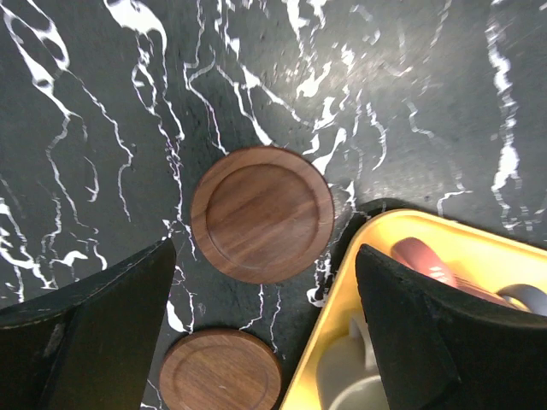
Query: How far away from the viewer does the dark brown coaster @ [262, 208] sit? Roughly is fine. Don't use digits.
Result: Eight inches
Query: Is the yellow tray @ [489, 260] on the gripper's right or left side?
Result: Right
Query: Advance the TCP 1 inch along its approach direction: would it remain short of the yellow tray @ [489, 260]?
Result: Yep
